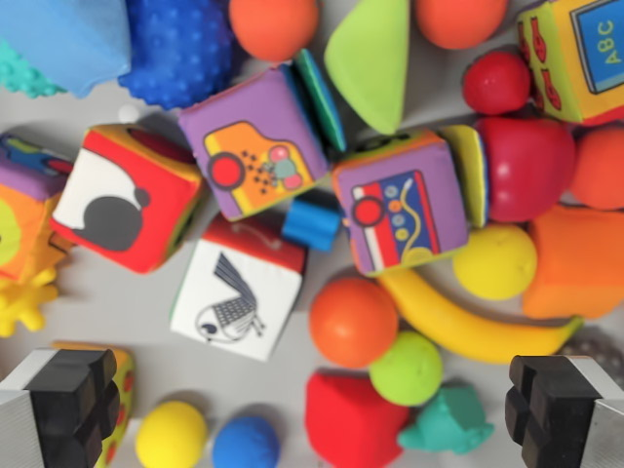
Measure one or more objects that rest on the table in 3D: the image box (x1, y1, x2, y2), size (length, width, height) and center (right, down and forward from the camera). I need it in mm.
1. orange ball: [309, 278, 398, 369]; [66, 62, 65]; [33, 64, 405] mm
2. lime green ball: [370, 332, 444, 407]; [57, 49, 56]; [80, 108, 422] mm

